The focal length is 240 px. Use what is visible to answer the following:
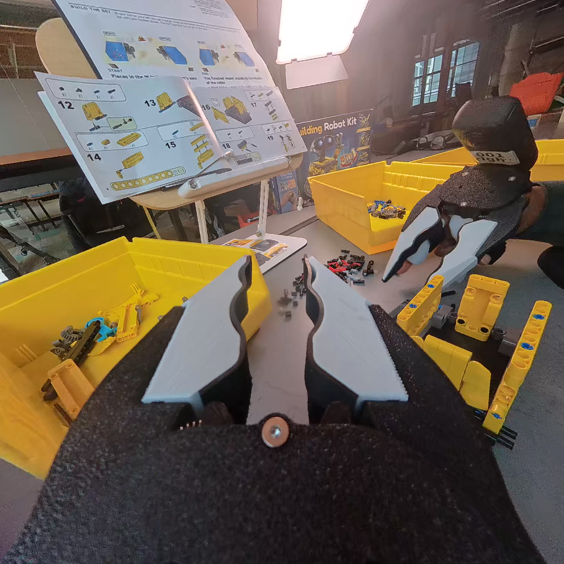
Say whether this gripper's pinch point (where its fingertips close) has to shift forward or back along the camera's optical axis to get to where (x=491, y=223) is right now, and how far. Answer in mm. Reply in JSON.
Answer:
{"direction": "forward", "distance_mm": 82}

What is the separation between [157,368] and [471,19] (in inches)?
256.65

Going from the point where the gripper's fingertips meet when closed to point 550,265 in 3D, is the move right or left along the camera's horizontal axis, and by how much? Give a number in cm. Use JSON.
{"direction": "right", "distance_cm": 32.7}

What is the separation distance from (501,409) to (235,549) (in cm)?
17.7

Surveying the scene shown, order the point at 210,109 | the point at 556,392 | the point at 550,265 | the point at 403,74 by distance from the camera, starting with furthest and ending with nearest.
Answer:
the point at 403,74, the point at 210,109, the point at 550,265, the point at 556,392

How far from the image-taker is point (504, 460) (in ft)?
0.497

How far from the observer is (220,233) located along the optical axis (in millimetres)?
2398

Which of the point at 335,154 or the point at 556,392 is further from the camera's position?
the point at 335,154

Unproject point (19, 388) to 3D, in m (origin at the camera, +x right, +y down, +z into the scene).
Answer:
(-0.243, 0.099, 0.219)

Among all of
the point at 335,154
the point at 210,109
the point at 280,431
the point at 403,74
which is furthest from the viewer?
the point at 403,74

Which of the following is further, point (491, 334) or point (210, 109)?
point (210, 109)

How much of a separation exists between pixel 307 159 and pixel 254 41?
27.5 centimetres

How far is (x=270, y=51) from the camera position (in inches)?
22.92

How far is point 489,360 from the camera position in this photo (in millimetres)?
183

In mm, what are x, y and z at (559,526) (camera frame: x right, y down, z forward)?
(146, 129, 125)

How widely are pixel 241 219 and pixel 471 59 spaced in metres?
5.162

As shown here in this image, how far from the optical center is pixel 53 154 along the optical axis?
1.135m

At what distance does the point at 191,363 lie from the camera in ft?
0.234

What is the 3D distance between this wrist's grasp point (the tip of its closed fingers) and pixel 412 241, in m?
0.200

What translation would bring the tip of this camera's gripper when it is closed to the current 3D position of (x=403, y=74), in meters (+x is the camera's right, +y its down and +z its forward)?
(1.505, -2.553, 2.779)

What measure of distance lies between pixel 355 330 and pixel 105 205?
2.487 m

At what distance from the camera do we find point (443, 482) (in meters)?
0.045

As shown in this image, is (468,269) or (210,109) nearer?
(468,269)

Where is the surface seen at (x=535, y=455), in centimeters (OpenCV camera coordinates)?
(16.1, 11.0, 15.0)

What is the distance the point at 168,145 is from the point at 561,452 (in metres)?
0.460

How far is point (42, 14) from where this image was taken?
2589mm

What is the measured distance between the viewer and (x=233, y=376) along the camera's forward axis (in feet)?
0.225
